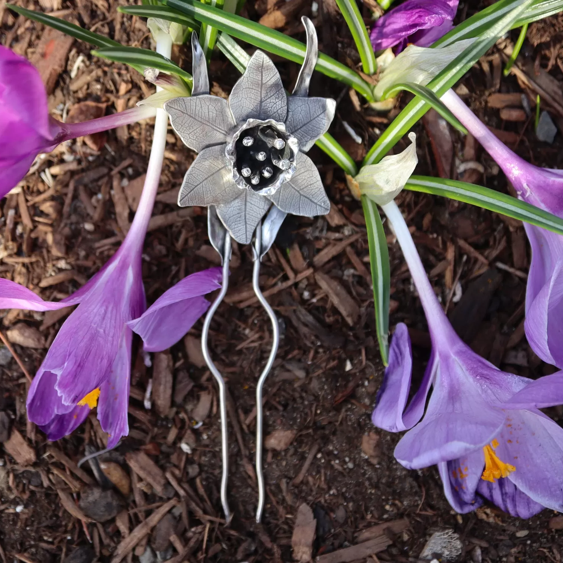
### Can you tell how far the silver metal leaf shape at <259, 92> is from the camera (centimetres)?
Its depth is about 16.7 centimetres.

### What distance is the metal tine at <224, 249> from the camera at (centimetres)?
I'd say 18.9 centimetres.

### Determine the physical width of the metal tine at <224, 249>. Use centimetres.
About 0.3 centimetres, judging by the image.

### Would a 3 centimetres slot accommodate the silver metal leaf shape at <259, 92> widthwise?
Yes

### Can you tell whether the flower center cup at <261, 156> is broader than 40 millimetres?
No

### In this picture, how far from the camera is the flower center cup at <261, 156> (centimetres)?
Close to 17.0 centimetres.

